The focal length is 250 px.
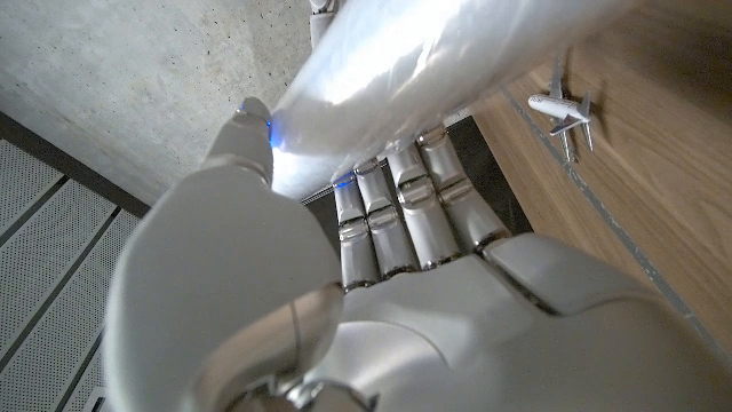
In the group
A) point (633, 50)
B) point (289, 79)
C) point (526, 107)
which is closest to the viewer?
point (633, 50)

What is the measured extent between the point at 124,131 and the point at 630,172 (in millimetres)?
1459

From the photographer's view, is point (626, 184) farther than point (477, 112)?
No

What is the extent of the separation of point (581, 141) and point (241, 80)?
98.0 cm

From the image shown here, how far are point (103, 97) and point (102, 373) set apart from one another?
978 mm

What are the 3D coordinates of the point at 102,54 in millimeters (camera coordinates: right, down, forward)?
(-851, -480, 839)

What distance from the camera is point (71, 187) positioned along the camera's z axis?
3.488 feet

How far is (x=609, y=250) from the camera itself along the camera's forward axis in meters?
0.314

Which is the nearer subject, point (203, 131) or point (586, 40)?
point (586, 40)

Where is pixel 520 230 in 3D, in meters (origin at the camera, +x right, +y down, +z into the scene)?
(0.380, 0.039, 0.603)

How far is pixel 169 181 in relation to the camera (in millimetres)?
1201

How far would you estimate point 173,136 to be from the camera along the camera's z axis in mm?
1046

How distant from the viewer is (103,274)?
1085 mm

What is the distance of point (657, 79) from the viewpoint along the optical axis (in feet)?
0.627

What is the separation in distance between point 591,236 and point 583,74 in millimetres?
197

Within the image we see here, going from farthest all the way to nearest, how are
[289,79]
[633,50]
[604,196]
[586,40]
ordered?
[289,79]
[604,196]
[586,40]
[633,50]

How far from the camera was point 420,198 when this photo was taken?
101mm

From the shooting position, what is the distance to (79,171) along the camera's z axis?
3.603 ft

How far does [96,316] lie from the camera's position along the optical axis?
3.404 ft

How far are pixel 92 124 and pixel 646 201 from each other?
1.549 meters

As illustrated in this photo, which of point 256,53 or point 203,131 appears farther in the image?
point 203,131

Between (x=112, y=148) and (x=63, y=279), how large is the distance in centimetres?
50.8

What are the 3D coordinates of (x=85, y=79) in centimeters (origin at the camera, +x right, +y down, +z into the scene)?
(-96.2, -42.8, 89.0)
